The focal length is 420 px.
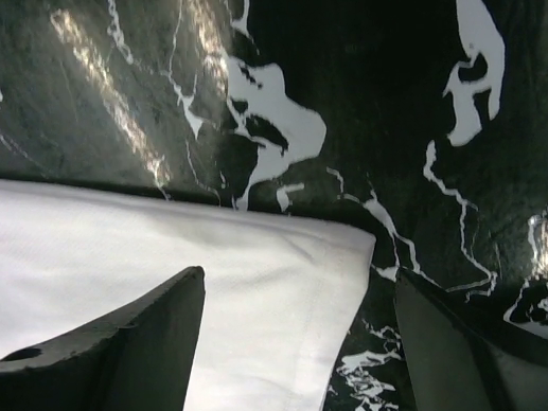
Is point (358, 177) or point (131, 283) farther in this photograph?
point (131, 283)

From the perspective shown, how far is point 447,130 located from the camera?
0.11m

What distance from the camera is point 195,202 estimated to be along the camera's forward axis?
0.15 m

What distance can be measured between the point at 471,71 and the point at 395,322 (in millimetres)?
113

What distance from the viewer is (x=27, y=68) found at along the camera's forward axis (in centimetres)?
12.3

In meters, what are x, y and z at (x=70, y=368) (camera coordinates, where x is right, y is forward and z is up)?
(-0.033, 0.067, -0.026)

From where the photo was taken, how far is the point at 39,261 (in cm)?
19.3

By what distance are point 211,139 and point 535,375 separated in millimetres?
101

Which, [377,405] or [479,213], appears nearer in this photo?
[479,213]

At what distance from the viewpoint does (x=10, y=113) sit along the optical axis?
0.447 feet

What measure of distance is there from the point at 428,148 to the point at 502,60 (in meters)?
0.03

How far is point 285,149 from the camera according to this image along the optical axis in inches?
4.91

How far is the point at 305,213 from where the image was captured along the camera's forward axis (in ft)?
0.46

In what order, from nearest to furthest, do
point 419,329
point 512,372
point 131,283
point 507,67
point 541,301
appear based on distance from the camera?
1. point 512,372
2. point 507,67
3. point 419,329
4. point 541,301
5. point 131,283

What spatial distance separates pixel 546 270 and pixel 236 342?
144 mm

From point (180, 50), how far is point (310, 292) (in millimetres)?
105

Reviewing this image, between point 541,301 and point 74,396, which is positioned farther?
point 541,301

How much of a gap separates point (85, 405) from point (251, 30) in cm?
8.7

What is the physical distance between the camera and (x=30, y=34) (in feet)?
0.38

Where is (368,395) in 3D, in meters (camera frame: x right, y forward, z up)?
(0.054, 0.230, -0.110)

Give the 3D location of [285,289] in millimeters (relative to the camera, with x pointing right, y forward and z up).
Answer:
(5, 173, -35)

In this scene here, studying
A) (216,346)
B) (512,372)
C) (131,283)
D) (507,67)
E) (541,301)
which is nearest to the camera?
(512,372)

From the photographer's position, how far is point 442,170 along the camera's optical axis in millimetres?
118
